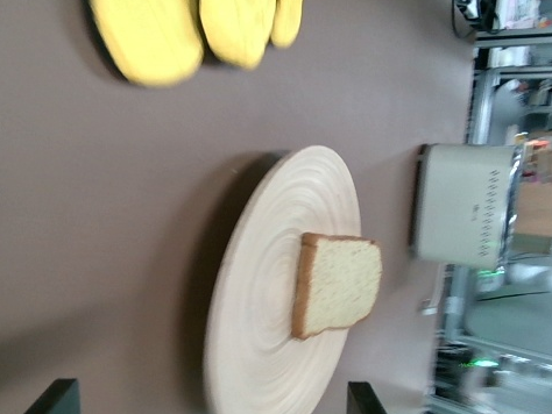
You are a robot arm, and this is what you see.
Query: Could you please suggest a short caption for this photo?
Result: Slice of bread on a round plate
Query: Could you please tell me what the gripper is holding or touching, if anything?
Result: The gripper doesn't appear to be holding or touching anything.
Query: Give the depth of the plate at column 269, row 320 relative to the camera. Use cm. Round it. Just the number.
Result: 41
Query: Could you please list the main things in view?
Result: Bread slice, pale round plate, yellow mitts, white boxy appliance
